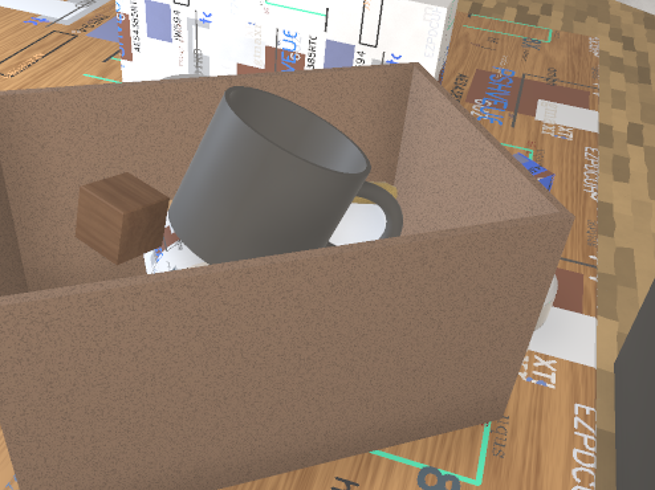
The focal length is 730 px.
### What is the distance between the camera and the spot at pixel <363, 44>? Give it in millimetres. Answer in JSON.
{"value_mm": 631}

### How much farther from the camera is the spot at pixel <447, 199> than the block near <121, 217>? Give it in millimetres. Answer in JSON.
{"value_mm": 128}

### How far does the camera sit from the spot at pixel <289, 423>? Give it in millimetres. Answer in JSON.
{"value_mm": 420}

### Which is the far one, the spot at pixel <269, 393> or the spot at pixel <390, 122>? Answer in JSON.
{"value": "spot at pixel <390, 122>"}

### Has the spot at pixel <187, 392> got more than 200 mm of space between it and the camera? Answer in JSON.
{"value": true}

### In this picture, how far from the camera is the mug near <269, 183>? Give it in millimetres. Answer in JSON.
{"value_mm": 368}

